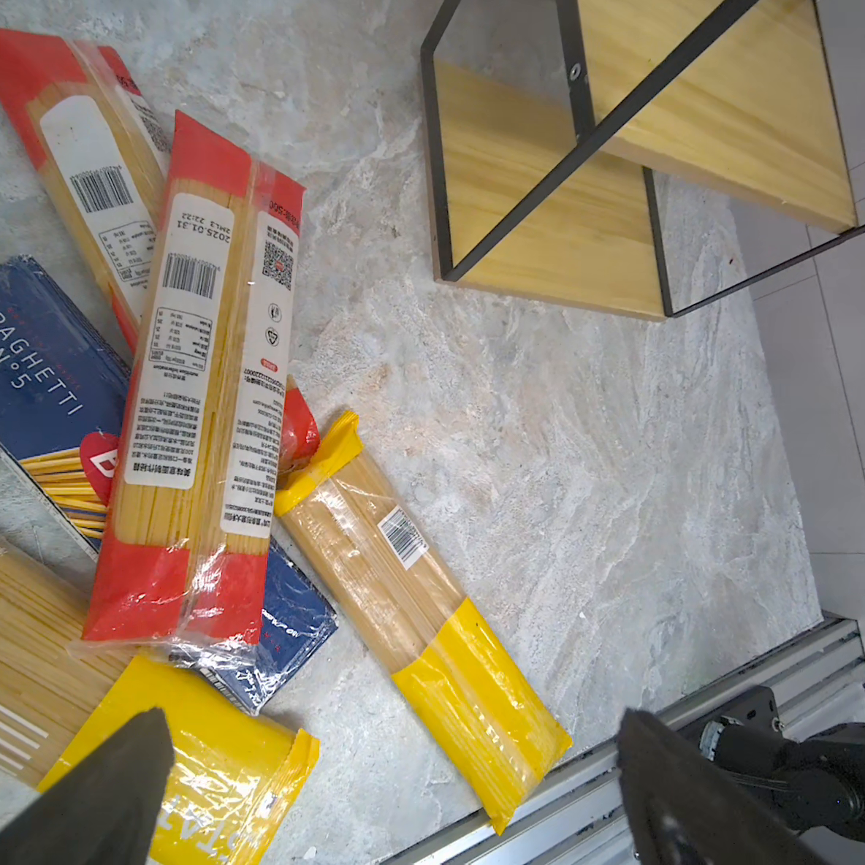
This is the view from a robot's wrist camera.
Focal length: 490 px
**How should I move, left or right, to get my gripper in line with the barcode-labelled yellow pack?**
right

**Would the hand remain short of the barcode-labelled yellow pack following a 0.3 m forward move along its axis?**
no

